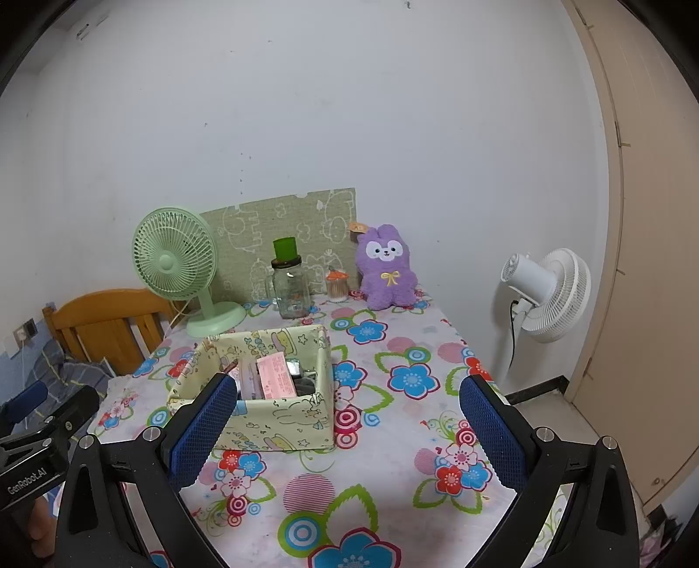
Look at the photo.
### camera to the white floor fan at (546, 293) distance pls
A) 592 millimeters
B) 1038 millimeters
A) 592 millimeters

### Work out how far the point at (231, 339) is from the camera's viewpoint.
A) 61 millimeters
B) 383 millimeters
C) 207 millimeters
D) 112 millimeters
B) 383 millimeters

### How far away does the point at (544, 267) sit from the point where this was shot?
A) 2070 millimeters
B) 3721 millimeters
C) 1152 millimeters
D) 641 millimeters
D) 641 millimeters

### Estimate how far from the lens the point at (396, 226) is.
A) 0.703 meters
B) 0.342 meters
A) 0.703 meters

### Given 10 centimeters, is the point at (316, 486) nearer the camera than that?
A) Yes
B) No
B) No

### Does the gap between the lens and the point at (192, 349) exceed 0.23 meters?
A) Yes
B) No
A) Yes

